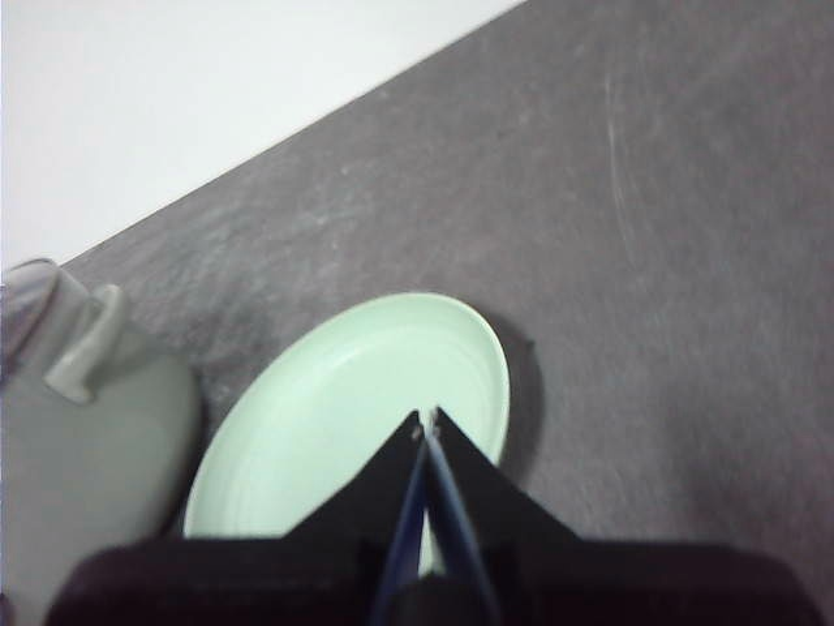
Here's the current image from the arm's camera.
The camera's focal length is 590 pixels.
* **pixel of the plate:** [340, 406]
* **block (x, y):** not in the image
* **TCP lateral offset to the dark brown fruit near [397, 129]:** not visible
